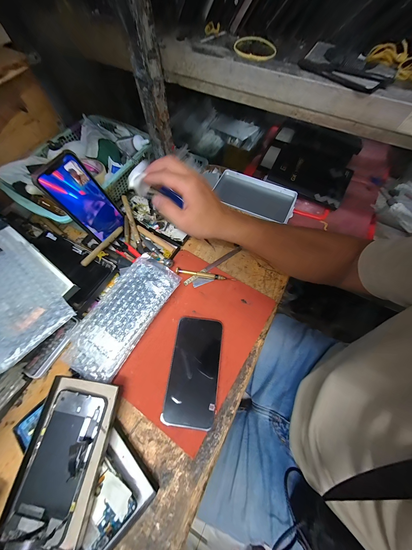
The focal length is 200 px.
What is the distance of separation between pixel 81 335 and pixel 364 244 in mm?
457

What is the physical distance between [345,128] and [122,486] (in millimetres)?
501

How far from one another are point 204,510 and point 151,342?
341 millimetres

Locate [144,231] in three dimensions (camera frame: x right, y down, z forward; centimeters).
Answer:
(-12.1, -8.5, 39.5)

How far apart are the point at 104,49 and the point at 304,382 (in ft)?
2.117

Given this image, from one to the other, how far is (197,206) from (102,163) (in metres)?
0.267

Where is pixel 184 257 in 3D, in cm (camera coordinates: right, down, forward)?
(-4.2, -3.3, 38.2)

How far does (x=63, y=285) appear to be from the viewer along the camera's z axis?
0.288 metres

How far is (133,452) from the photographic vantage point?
0.260m

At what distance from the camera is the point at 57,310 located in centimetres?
25.0

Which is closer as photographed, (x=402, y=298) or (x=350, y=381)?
(x=402, y=298)

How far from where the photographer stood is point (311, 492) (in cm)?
30.0

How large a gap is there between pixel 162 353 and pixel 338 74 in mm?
402

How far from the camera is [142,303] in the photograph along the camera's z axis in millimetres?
316

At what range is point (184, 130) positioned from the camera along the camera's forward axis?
2.122 ft

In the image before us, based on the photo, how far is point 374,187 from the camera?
447 millimetres

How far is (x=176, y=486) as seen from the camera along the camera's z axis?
25.2 cm

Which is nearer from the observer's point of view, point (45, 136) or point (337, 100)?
point (337, 100)

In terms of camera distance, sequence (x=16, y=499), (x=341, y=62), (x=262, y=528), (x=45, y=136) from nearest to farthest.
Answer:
(x=341, y=62)
(x=16, y=499)
(x=262, y=528)
(x=45, y=136)

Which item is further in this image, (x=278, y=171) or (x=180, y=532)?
(x=278, y=171)

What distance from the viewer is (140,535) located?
0.235 m

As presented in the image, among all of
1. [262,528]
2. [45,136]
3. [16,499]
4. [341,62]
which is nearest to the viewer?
[341,62]

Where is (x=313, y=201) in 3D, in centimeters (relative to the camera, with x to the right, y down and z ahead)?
(23.9, -16.2, 44.3)
